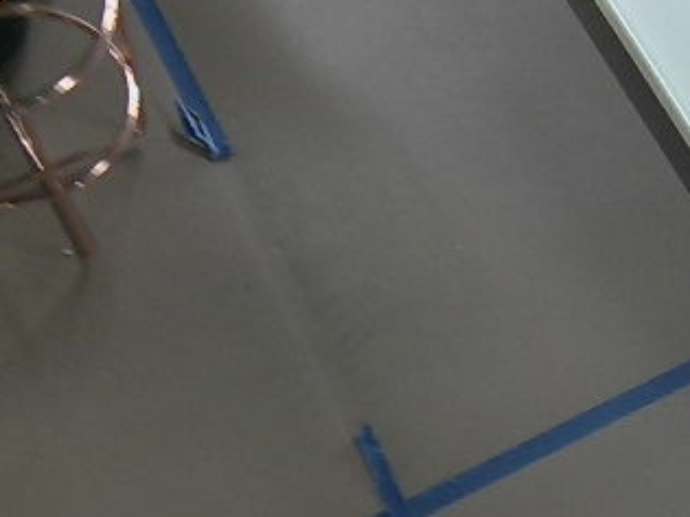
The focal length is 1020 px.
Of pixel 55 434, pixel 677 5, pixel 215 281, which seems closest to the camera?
pixel 55 434

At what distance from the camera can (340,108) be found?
475 mm

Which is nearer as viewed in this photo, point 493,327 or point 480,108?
point 493,327

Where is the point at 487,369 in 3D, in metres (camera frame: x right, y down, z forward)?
(0.060, 0.047, 0.427)

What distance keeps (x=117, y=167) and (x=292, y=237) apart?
79mm

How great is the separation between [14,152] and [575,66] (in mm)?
255

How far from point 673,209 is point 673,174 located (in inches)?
0.74

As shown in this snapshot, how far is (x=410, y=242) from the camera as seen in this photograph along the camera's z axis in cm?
45.0

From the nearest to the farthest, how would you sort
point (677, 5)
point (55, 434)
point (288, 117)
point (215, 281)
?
1. point (55, 434)
2. point (215, 281)
3. point (288, 117)
4. point (677, 5)

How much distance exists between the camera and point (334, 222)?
45.0cm

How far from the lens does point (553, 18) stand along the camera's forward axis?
50.6 centimetres

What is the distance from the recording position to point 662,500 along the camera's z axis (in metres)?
0.409

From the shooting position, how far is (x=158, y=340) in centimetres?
42.3

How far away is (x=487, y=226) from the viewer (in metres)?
0.455

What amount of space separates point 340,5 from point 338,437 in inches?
8.25

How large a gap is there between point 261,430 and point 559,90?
21.6 centimetres

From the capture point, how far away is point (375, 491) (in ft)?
1.321

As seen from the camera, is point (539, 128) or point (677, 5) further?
point (677, 5)

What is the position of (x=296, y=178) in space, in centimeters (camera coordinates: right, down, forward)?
(-2.0, -3.4, 45.8)

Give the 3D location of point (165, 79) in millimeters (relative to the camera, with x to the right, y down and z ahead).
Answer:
(-77, -77, 473)

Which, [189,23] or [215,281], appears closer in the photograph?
[215,281]

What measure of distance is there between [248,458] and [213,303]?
6.7 cm

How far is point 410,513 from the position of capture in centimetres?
40.0
